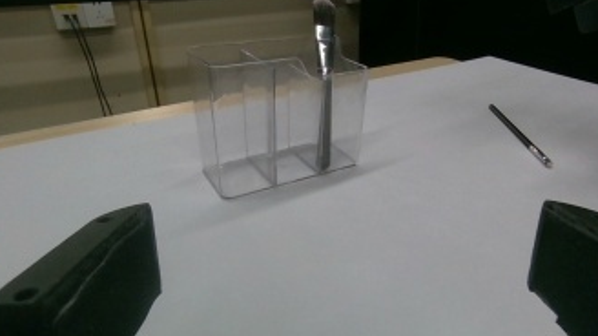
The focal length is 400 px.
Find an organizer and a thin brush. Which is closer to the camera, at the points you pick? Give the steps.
Organizer: pixel (257, 81), depth ≈ 26.3 cm
Thin brush: pixel (325, 11), depth ≈ 32.6 cm
Comparison: 26.3 < 32.6
Answer: organizer
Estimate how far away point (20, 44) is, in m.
1.16
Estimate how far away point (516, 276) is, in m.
0.24
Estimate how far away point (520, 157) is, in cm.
37.2
